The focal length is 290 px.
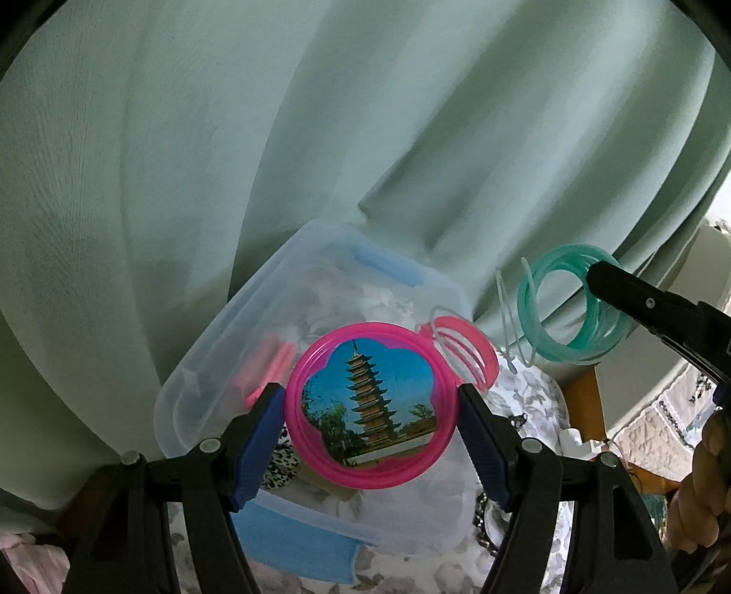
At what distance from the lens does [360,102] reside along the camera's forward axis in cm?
29.7

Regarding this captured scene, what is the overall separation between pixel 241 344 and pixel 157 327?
0.114 m

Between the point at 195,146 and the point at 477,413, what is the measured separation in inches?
9.37

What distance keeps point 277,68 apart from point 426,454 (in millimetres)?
270

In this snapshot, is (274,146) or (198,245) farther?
(274,146)

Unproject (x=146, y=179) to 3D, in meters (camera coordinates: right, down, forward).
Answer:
(-0.149, -0.083, 0.145)

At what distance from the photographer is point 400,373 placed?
116 mm

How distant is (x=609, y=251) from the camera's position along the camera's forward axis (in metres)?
0.355

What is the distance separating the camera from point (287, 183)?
0.369m

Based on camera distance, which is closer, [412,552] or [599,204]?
[412,552]

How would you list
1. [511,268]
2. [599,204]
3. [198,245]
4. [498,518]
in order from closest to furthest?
[198,245], [498,518], [599,204], [511,268]

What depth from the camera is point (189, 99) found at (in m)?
0.132

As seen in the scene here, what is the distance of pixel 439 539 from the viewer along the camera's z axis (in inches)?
4.98

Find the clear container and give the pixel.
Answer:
(321, 318)

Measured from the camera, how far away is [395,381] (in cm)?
11.4

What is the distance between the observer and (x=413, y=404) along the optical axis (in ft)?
0.355

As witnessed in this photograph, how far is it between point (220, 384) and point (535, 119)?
1.518ft

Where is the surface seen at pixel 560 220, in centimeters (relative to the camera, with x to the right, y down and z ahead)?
(32.2, -13.1, 39.3)
